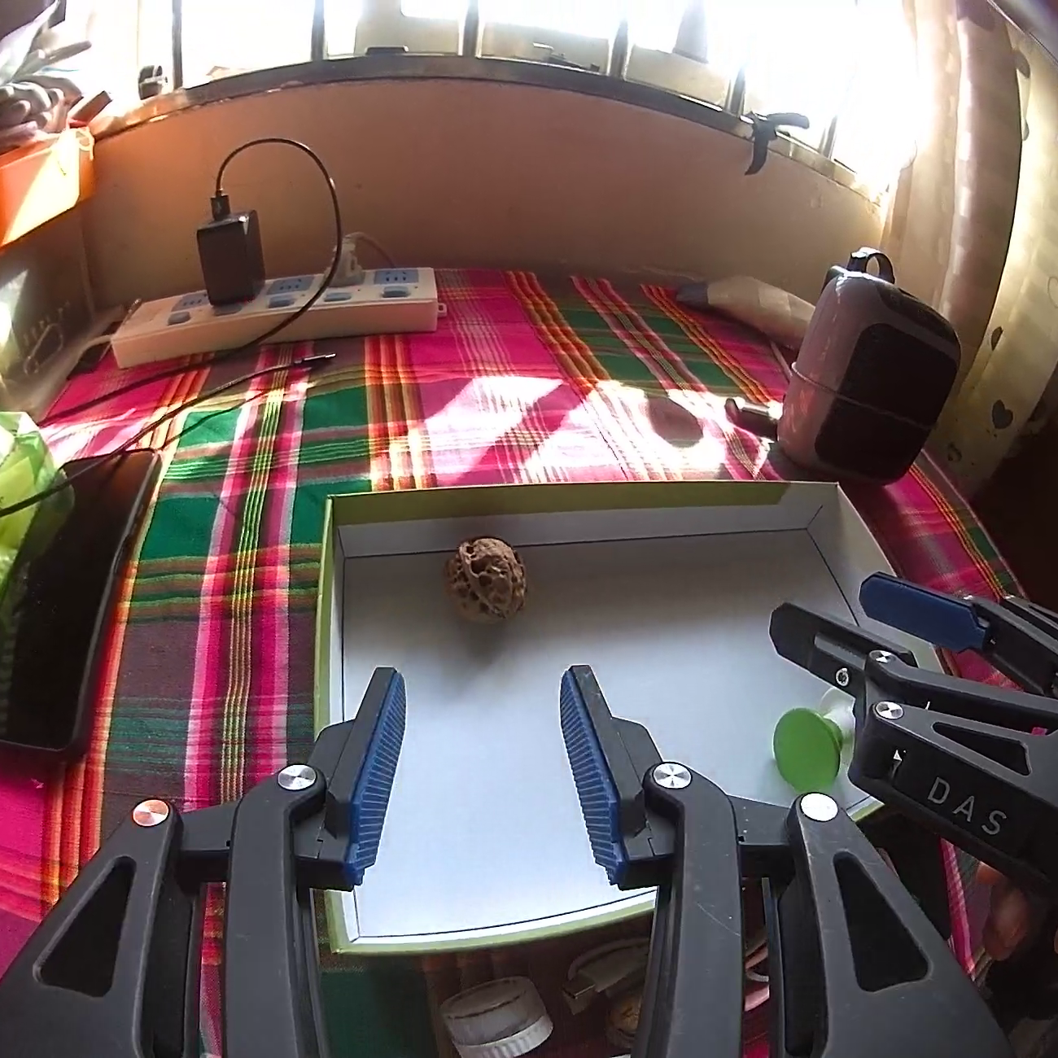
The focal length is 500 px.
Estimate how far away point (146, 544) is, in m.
0.193
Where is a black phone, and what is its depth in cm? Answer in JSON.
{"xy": [63, 595], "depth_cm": 16.2}
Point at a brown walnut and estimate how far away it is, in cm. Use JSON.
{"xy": [484, 580], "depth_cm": 16.9}
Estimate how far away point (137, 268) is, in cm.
35.1
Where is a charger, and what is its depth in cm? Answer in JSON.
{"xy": [231, 258], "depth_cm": 27.3}
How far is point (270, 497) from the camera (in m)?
0.216
